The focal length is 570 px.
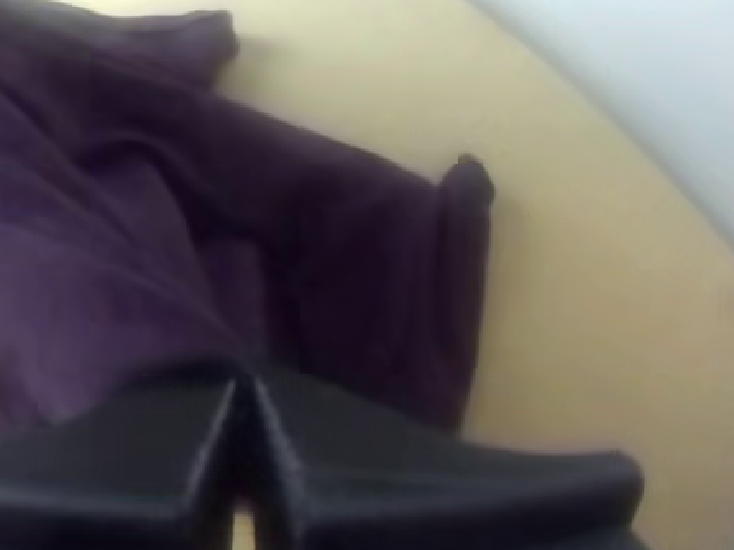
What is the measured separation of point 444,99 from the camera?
0.398 m

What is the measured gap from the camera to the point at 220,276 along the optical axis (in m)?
0.280

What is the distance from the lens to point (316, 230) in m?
0.300

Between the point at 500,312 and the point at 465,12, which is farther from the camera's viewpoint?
the point at 465,12

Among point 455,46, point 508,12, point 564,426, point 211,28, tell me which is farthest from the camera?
point 508,12

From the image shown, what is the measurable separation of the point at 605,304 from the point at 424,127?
17.5cm

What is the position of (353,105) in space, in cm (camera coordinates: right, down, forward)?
(-0.7, -11.8, 38.3)

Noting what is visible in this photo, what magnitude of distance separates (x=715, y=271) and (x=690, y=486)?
16.5 cm

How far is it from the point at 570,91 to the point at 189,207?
320 millimetres

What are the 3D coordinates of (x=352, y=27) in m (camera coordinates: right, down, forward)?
(-0.006, -0.193, 0.413)

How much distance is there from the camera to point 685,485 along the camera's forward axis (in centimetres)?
32.3

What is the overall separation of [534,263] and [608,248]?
0.212 feet

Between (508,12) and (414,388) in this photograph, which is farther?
(508,12)

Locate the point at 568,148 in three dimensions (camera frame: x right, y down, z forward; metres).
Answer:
(0.156, -0.091, 0.402)

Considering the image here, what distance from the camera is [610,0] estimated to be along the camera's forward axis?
44.0cm

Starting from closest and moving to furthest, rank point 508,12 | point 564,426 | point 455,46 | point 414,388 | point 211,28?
1. point 414,388
2. point 564,426
3. point 211,28
4. point 455,46
5. point 508,12

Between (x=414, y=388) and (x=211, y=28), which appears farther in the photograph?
(x=211, y=28)

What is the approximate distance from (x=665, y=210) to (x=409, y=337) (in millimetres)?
255

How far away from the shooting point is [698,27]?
0.390 meters

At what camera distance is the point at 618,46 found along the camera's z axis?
46.7cm

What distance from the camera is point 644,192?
0.401 meters

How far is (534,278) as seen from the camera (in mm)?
357

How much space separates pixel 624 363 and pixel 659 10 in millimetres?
301
